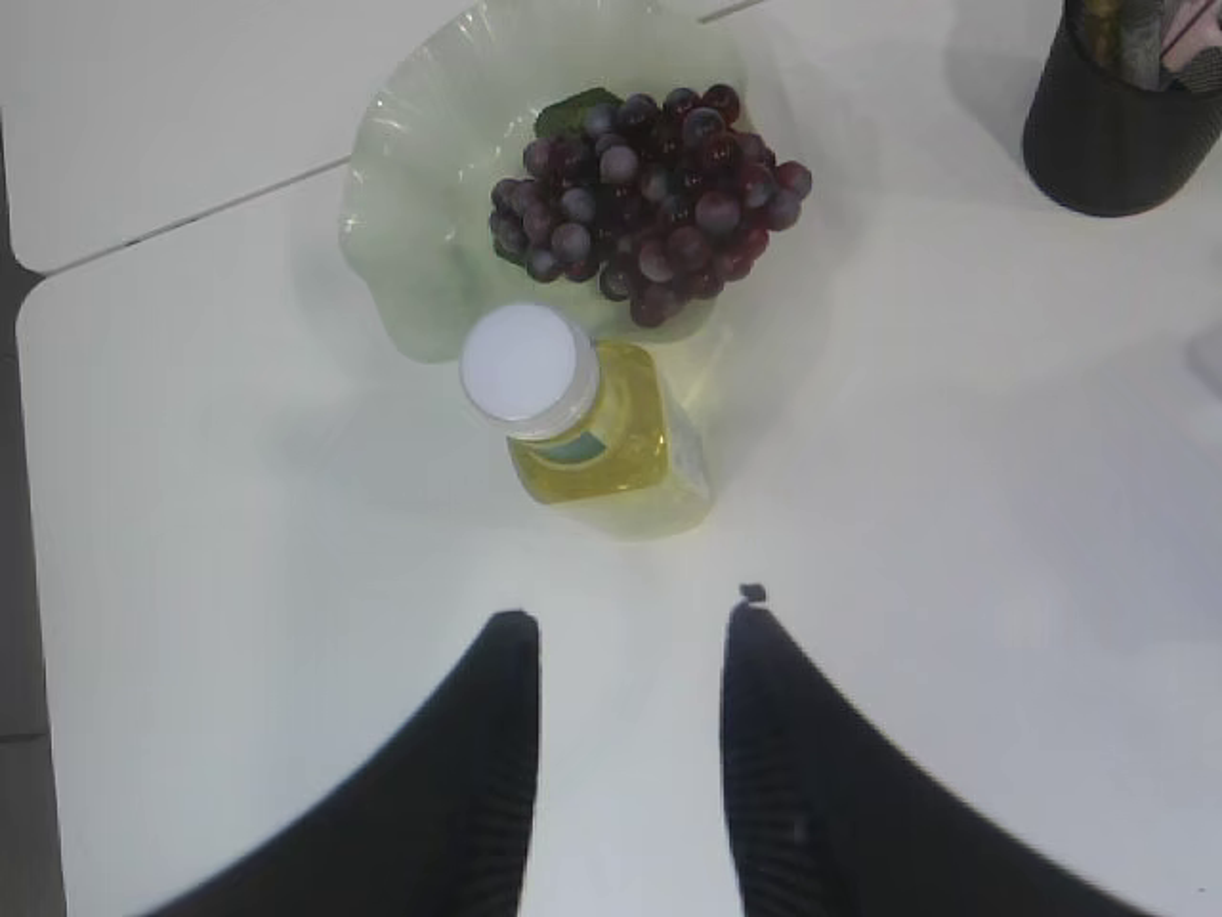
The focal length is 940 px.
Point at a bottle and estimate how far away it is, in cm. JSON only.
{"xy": [604, 449], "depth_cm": 32.8}
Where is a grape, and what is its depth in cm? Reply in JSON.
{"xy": [718, 214], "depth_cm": 39.2}
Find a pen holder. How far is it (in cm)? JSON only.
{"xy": [1114, 148], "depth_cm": 40.0}
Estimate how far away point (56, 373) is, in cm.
58.6
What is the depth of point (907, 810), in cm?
7.5
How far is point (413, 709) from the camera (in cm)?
47.7
